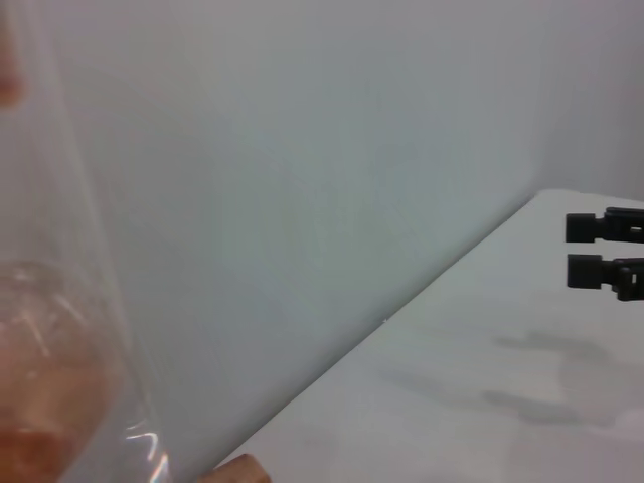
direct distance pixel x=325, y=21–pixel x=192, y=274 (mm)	183
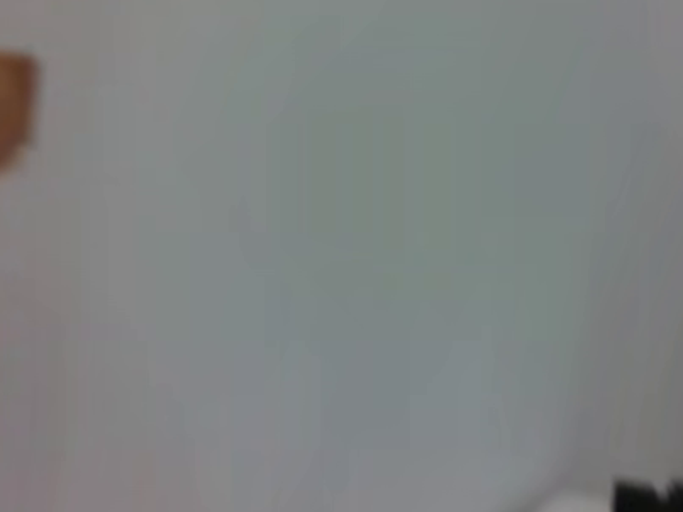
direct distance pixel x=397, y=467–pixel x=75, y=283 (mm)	286
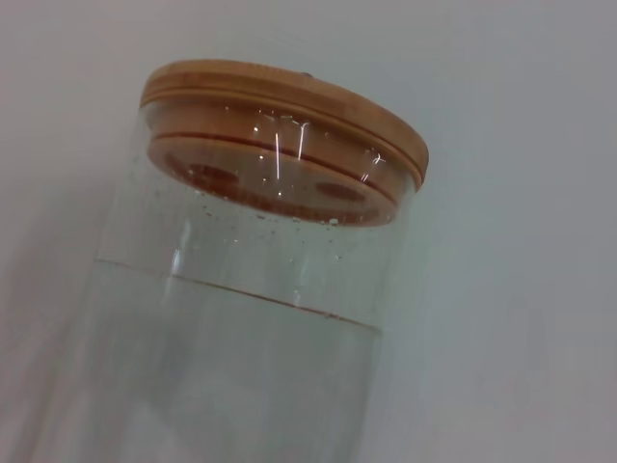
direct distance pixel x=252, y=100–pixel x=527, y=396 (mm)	298
